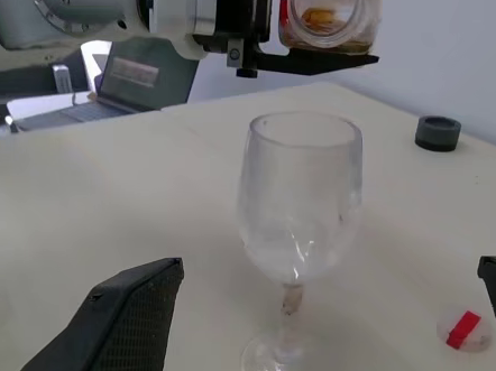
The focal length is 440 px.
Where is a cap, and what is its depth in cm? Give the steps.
Location: (462, 330)
Edges: (460, 350), (468, 310)
Apparent size = √((468 - 460)² + (350 - 310)²) = 41 px
Physical size ≈ 3.2 cm
Distance = focal length × physical size / apparent size = 440 × 3.2 / 41 = 34.3 cm
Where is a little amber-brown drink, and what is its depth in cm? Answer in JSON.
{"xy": [320, 15], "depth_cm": 24.0}
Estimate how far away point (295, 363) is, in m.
0.303
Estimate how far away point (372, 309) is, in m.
0.351
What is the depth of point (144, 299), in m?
0.080
